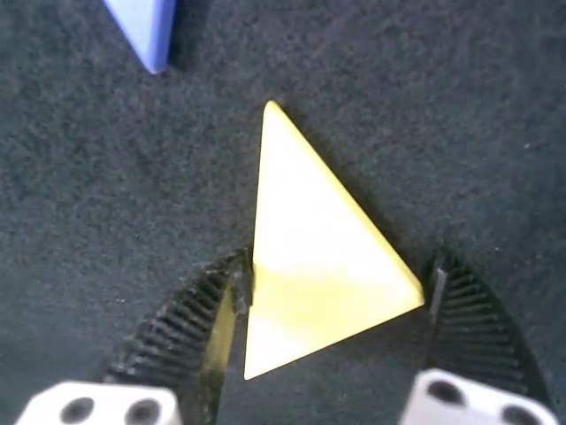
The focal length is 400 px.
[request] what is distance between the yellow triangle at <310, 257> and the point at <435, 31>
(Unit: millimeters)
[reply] I get 62 millimeters.
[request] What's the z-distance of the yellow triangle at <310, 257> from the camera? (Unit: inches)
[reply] I'd say 4.4 inches.
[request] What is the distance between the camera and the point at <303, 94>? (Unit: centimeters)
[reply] I'd estimate 9.3 centimeters.
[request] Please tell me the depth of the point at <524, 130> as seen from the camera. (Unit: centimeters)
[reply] About 9.1 centimeters.
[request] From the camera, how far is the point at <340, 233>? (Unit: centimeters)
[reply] Close to 10.6 centimeters.
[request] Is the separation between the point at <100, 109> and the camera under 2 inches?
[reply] No.
